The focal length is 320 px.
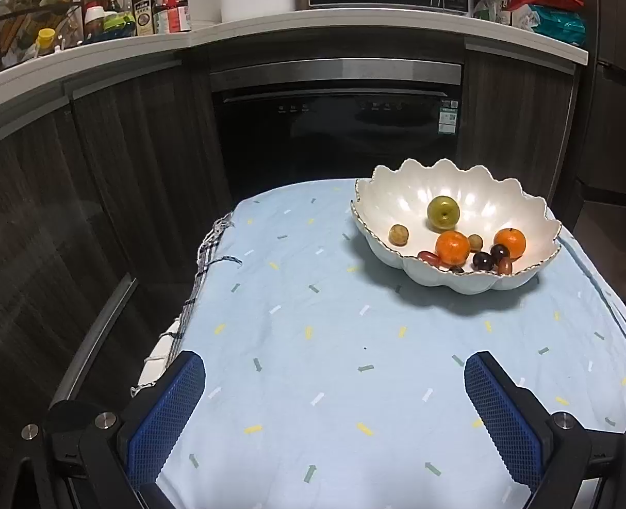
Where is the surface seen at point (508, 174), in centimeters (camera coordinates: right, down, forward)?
(51.1, -21.6, 70.1)

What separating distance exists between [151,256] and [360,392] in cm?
48.2

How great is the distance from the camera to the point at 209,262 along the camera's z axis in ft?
1.39

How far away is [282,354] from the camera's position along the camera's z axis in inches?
11.70

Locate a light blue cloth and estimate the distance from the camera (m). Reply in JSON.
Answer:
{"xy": [338, 351], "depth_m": 0.296}

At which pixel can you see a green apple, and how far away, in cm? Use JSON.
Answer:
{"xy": [442, 213], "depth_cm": 40.7}

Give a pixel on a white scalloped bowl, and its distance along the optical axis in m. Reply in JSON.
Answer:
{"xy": [488, 201], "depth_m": 0.443}

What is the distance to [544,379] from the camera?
231 millimetres

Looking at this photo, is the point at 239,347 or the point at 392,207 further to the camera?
the point at 392,207

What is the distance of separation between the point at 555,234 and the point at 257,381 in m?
0.39

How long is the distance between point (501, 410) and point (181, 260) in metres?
0.70

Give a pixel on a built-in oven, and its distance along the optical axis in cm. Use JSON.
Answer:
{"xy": [338, 130], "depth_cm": 70.4}

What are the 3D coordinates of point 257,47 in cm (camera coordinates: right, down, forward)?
(-13.1, -46.2, 59.1)

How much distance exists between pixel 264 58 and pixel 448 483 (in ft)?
2.56

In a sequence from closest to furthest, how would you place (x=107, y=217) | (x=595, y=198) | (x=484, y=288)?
(x=484, y=288) < (x=107, y=217) < (x=595, y=198)

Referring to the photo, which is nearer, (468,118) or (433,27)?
(433,27)

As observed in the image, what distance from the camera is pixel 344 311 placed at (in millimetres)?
336

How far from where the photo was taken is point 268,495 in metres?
0.19

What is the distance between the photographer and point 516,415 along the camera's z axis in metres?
0.07

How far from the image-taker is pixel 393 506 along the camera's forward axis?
0.17 meters

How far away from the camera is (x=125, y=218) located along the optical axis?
0.47 meters
